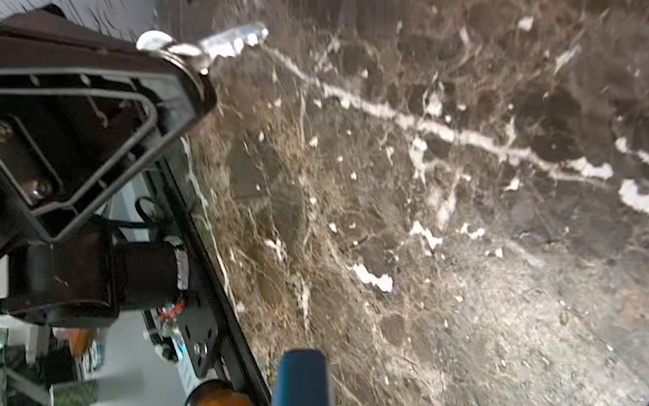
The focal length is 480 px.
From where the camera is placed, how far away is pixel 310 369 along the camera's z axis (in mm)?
100

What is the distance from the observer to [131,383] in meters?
0.617

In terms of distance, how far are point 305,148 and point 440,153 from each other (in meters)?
0.111

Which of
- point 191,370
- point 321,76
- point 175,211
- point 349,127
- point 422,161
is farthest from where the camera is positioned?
point 175,211

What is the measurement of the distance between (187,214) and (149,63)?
0.363 metres

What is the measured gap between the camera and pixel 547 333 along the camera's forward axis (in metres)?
0.187

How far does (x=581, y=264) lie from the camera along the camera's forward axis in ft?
0.585

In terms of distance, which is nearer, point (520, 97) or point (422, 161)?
point (520, 97)

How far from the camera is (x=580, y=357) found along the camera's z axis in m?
0.178

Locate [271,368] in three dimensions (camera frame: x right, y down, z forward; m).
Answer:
(-0.040, 0.114, 0.346)

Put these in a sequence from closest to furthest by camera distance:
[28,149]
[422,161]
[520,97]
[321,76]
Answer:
1. [28,149]
2. [520,97]
3. [422,161]
4. [321,76]

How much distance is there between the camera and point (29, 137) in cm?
15.2

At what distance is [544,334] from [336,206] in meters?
0.135

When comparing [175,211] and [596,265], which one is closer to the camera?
[596,265]

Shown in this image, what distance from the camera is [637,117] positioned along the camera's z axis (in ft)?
0.545

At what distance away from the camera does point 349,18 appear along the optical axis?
284 millimetres

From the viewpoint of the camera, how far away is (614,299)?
16.9 centimetres

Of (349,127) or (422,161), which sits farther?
(349,127)

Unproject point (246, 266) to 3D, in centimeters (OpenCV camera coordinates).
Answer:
(-6.3, 4.8, 37.9)

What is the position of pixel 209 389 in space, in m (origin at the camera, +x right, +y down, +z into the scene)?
(-0.091, 0.136, 0.365)

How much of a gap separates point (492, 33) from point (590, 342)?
12.0 centimetres

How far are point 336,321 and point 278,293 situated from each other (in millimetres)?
66

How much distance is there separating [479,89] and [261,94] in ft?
0.639
